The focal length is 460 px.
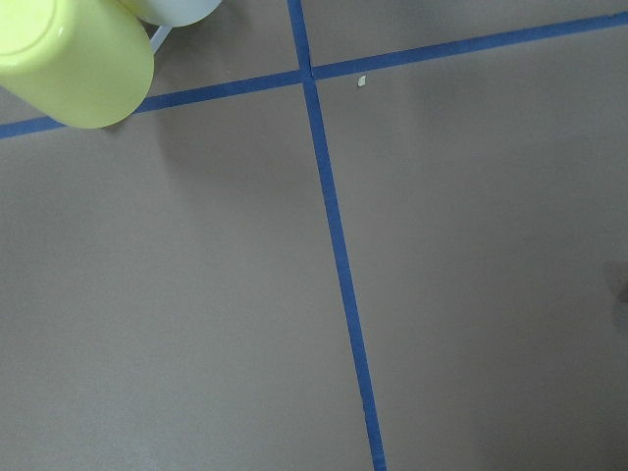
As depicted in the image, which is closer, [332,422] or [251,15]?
[251,15]

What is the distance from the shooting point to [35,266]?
338 mm

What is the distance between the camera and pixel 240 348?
1.142 ft

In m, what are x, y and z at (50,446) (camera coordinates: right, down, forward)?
(-0.203, 0.160, 0.348)

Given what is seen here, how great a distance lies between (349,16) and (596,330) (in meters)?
0.306

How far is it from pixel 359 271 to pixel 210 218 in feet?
0.391

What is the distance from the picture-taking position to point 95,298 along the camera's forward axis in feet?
1.120

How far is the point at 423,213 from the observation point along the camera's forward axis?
346mm

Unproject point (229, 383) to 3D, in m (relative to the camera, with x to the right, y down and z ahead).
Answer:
(-0.065, 0.111, 0.350)

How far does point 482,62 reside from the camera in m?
0.339

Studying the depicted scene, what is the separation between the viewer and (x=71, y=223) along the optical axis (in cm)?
33.7

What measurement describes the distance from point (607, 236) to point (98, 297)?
0.391 meters

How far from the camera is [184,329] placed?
0.346 meters

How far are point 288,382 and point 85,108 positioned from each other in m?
0.234

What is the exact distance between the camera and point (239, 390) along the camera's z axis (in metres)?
0.350

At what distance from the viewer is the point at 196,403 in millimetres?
350

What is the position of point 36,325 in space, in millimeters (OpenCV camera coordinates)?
(-208, 65, 341)

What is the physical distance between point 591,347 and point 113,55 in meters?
0.385

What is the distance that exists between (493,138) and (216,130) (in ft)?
0.678
